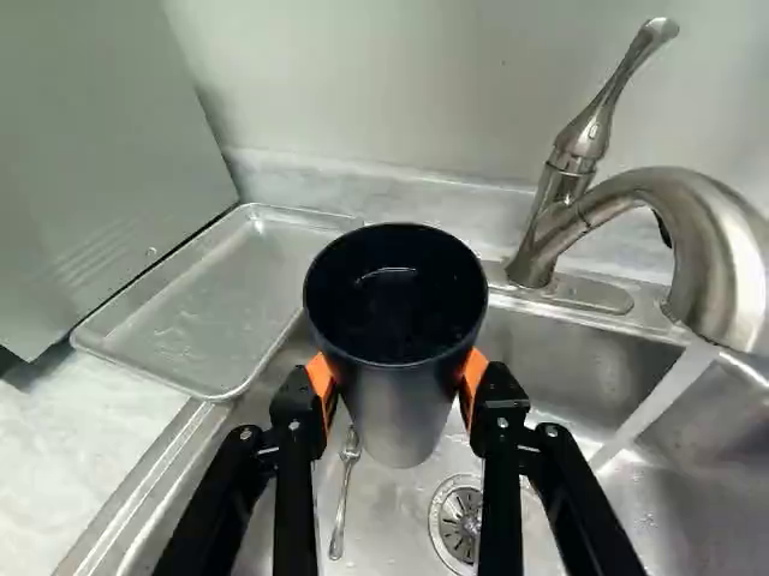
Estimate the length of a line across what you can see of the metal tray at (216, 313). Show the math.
Actual size ≈ 32.3 cm
Endpoints: (143, 371), (342, 216)
Apparent size = √((342 - 143)² + (371 - 216)²) = 252 px
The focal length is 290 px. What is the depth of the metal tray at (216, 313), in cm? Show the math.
Depth = focal length · actual size / apparent size = 290 · 32.3 / 252 = 37.2 cm
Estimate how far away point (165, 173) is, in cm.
36.6
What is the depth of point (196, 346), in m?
0.322
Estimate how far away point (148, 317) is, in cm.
36.1
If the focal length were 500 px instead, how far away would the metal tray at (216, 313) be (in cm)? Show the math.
Depth = focal length · actual size / apparent size = 500 · 32.3 / 252 = 64.1 cm
